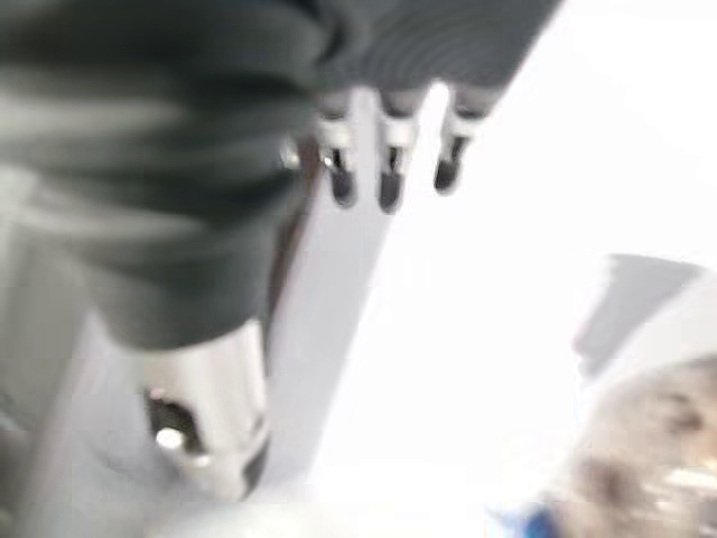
Is point (142, 193) more than 3 cm from where the picture was taken? True or false?
true
Is point (333, 67) nearer than 10 cm to the camera or not? True or false?
true
Estimate how far from the lens point (221, 258) is. (Unit: cm) Reply in plain English.
7.4 cm from the camera.
what is distance of point (461, 48) to the camera
(Unit: cm) Reply in plain English.
Around 7.4 cm.
